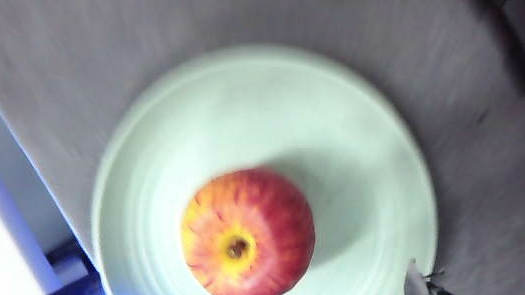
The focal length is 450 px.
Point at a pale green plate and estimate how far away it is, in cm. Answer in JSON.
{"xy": [350, 160], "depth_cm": 27.2}
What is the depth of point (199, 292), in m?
0.29
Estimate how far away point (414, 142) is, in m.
0.27
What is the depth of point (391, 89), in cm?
26.9
